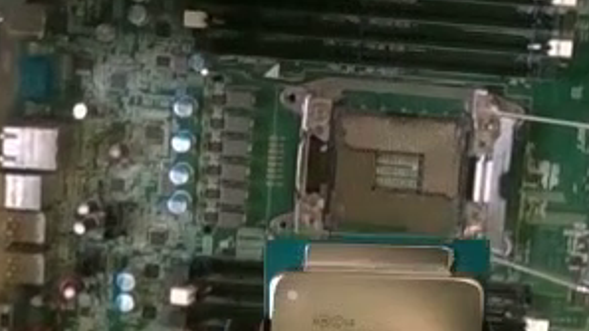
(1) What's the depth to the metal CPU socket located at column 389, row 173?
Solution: 33.8 cm.
